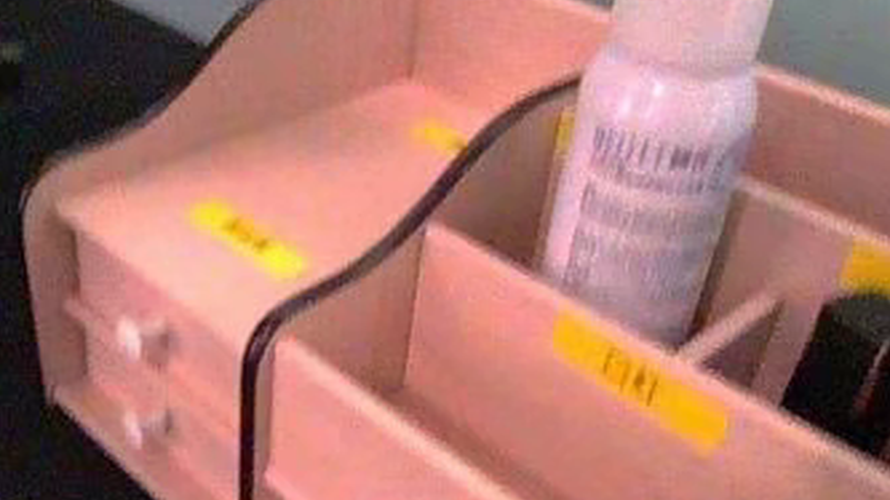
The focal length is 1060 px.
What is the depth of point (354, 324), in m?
0.300
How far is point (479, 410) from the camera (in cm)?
31.1
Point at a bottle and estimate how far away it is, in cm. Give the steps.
Pixel: (661, 127)
Opposite edges: (577, 96), (745, 148)
Apparent size = sqrt((745 - 577)^2 + (148 - 96)^2) = 176 px
Actual size ≈ 4.3 cm
Distance from the camera = focal length * actual size / apparent size = 1060 * 4.3 / 176 = 25.9 cm
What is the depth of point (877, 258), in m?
0.265
